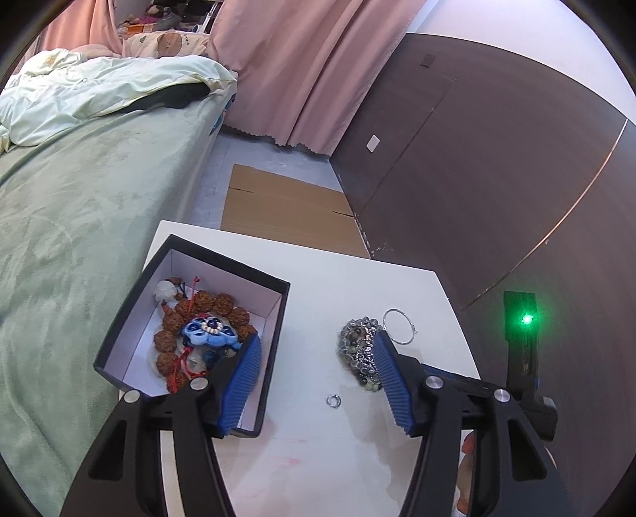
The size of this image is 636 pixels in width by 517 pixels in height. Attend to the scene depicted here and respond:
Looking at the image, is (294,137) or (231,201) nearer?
(231,201)

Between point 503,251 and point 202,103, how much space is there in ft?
3.24

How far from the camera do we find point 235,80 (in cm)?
56.9

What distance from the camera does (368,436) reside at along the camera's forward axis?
0.20 metres

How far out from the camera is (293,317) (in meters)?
0.25

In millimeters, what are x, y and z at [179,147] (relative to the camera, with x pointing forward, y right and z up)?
(363, -262, 236)

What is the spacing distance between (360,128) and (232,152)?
82.8cm

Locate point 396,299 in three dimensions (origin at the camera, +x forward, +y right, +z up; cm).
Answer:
(33.6, 11.2, -3.8)

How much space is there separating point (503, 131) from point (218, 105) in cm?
99.2

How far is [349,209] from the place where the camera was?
139.1 cm

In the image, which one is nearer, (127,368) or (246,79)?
(127,368)

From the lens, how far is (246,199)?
3.487 ft

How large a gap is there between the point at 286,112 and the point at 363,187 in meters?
0.71

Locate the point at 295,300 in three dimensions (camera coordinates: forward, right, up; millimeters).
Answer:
(262, -24, -30)

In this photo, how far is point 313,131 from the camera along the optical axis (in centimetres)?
146.4

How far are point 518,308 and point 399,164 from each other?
109.3 cm

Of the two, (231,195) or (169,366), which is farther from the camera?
(231,195)

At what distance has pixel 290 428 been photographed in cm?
17.4

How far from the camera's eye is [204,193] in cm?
96.4

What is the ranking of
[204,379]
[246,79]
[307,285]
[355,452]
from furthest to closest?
[246,79] → [307,285] → [355,452] → [204,379]

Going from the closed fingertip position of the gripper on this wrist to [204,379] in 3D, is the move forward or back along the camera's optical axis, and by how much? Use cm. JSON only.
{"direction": "back", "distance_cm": 4.7}

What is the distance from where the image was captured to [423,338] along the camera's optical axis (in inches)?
12.19

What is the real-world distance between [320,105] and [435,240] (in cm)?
114.1

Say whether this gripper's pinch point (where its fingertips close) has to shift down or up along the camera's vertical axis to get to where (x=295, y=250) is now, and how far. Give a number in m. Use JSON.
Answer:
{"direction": "up", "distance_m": 0.063}

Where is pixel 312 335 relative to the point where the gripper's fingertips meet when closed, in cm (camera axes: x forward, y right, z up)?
(11.3, -0.5, -2.8)

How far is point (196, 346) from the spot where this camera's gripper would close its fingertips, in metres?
0.10

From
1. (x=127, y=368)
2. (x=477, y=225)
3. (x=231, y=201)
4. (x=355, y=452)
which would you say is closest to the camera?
(x=127, y=368)
